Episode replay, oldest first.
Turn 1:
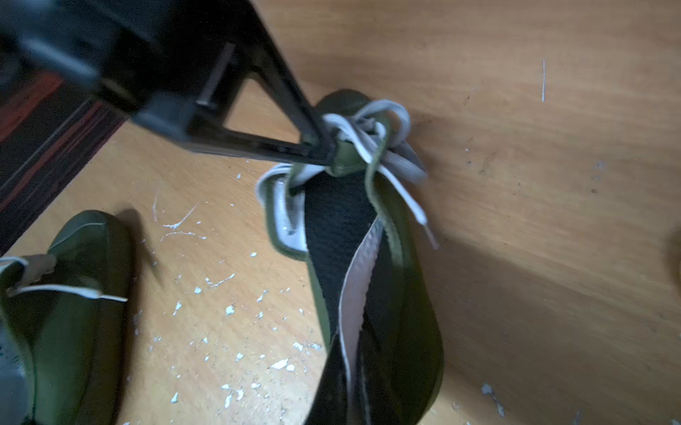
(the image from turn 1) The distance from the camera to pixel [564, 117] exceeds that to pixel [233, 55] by 10.2 cm.
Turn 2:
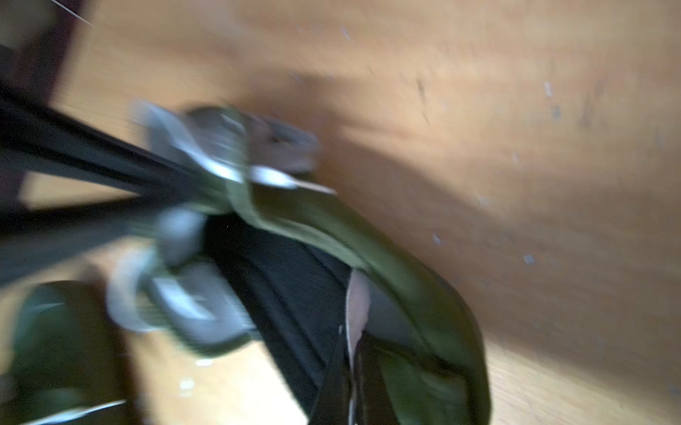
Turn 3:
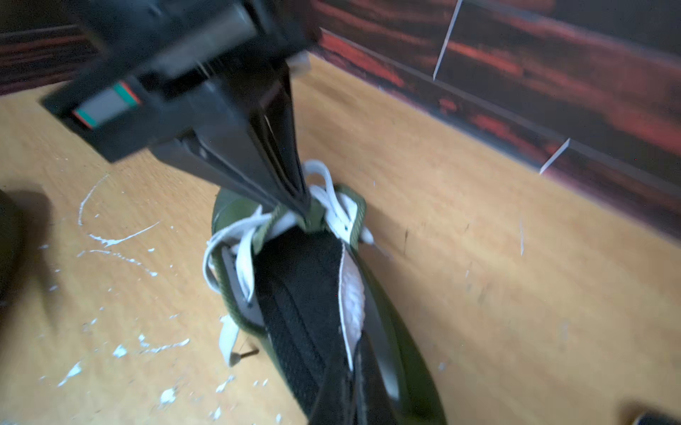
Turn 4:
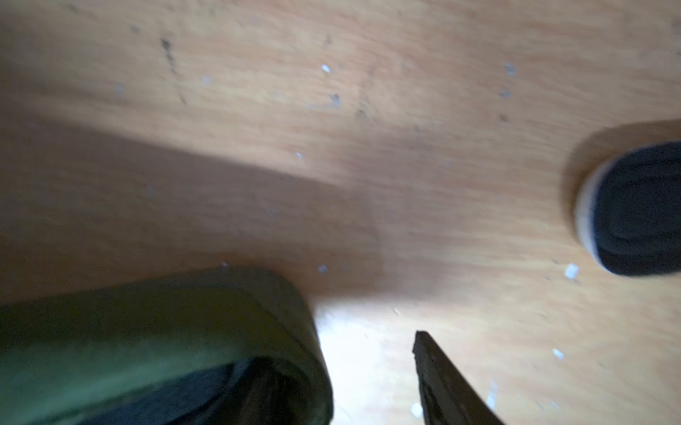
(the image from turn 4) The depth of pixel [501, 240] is 12.6 cm.
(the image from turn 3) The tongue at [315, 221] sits 16.4 cm from the camera.
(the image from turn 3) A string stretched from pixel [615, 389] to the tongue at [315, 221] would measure 27.9 cm.
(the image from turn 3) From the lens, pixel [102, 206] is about 24.2 cm away.
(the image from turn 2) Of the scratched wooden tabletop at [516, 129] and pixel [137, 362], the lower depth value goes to the scratched wooden tabletop at [516, 129].
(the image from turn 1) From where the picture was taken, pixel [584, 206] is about 17.0 cm away.
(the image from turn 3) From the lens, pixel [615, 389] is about 19.7 cm away.
